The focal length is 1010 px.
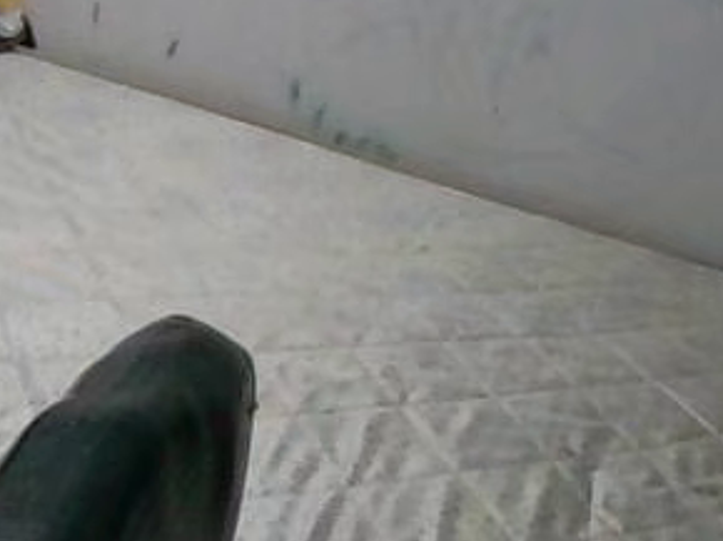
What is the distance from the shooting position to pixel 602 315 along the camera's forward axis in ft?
3.584

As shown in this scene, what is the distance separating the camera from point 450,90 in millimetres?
1349

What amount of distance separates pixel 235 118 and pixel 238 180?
0.794 feet

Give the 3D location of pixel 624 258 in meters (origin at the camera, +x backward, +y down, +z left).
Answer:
(-1.250, -0.015, -0.330)

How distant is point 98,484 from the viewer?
0.069 meters

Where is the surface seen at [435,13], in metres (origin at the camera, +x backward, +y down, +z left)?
(-1.326, -0.327, -0.098)

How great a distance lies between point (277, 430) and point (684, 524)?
33.3cm

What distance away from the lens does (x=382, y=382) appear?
0.898m

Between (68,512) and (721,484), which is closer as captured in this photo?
(68,512)

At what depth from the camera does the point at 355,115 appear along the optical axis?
1408 millimetres

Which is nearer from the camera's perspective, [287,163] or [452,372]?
[452,372]

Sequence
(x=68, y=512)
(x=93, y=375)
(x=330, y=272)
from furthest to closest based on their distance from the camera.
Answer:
(x=330, y=272) → (x=93, y=375) → (x=68, y=512)

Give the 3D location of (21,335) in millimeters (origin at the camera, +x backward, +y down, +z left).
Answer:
(-874, 55, 276)

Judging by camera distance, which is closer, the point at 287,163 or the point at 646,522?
the point at 646,522

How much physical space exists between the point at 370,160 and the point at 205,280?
0.460m

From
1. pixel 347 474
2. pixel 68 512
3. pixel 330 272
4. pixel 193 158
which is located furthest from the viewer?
pixel 193 158

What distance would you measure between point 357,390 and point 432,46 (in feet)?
2.006

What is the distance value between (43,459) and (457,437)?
2.581 ft

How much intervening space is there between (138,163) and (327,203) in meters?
0.225

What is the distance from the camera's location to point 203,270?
1030mm

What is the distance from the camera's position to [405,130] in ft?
4.551

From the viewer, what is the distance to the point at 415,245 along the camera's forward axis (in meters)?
1.178

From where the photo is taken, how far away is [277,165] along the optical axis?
1.321 meters
